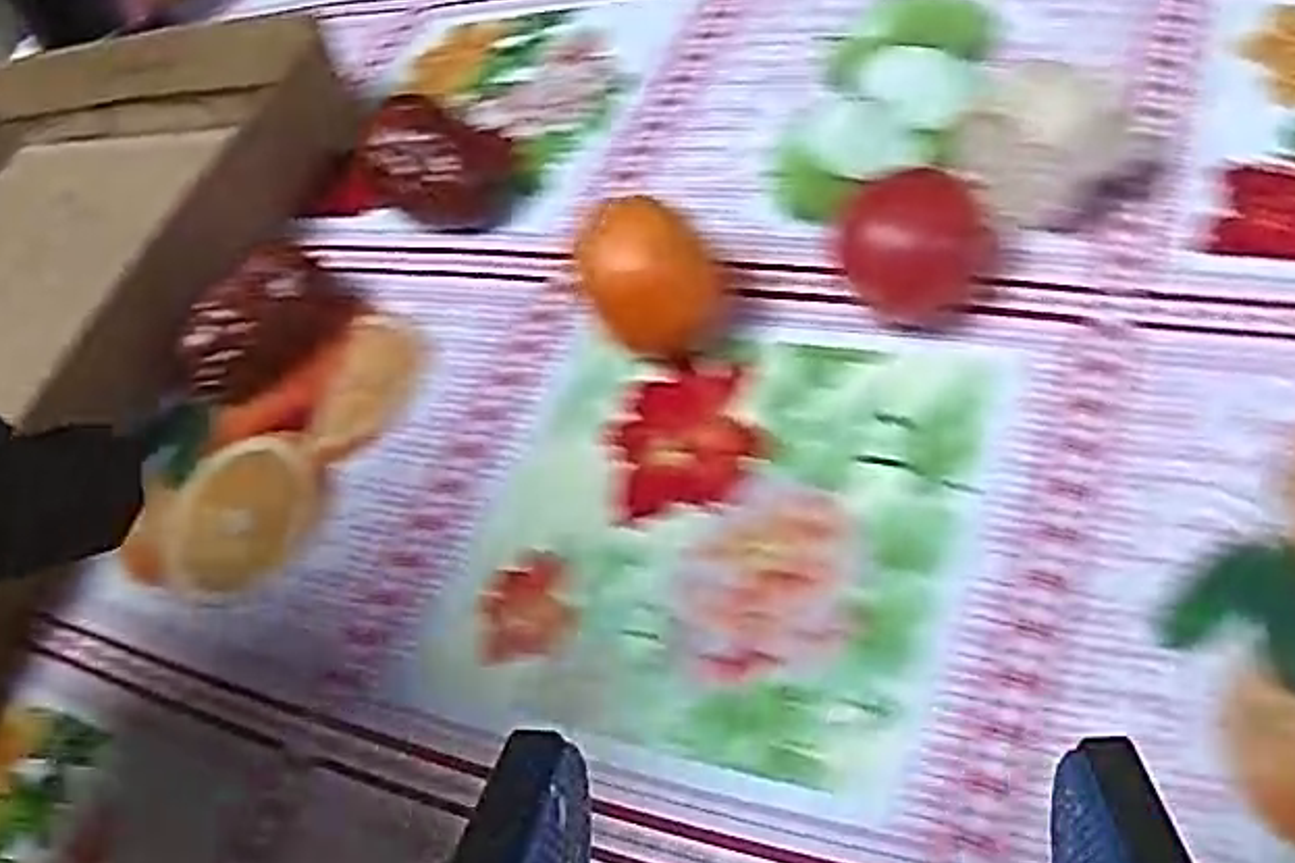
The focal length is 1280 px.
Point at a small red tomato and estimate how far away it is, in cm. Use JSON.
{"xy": [909, 240], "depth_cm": 23.6}
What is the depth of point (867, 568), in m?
0.219
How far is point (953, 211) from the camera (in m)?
0.237
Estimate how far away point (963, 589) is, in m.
0.212
